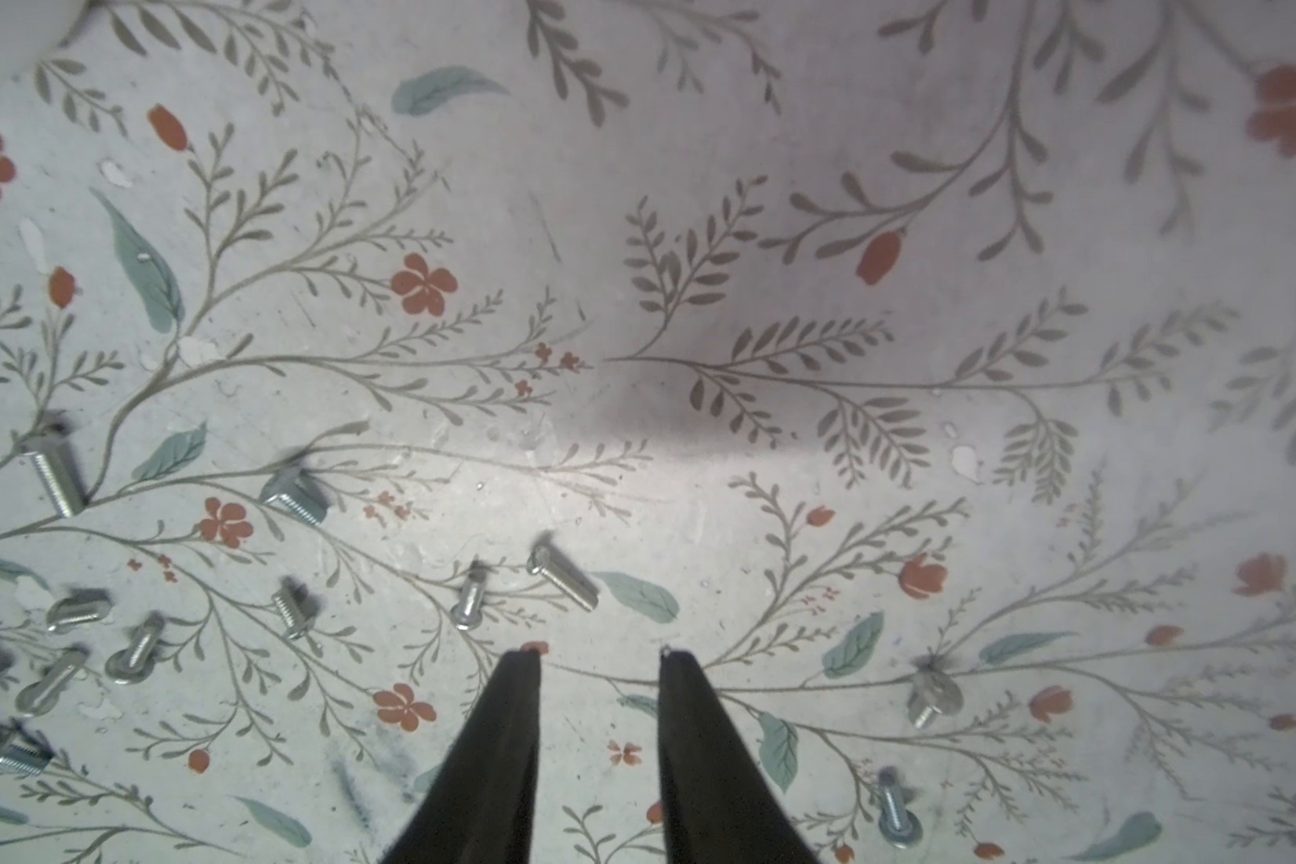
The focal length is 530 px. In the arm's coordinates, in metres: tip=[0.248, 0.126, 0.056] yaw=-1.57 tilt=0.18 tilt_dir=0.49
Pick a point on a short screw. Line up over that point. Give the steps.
Short screw: at (40, 447)
Spot straight below the gripper: (614, 532)
Offset right in the picture ≈ -0.147 m
Offset up in the picture ≈ 0.021 m
Picture right, in the arm's axes = (cos(yaw), sin(yaw)) = (cos(-1.57), sin(-1.57)) = (0.001, -1.000)
Picture up, in the arm's axes = (-sin(yaw), cos(yaw)) = (1.000, 0.001)
Move = offset right * picture right + offset up * picture up = -0.147 * (0.001, -1.000) + 0.021 * (1.000, 0.001) = (0.021, 0.147) m
Target = tip + move = (0.248, 0.126) + (0.021, 0.147) = (0.269, 0.273) m
Length of the move = sqrt(0.021^2 + 0.147^2) = 0.148 m
Lined up already (within 0.02 m)? 0.148 >= 0.02, so no
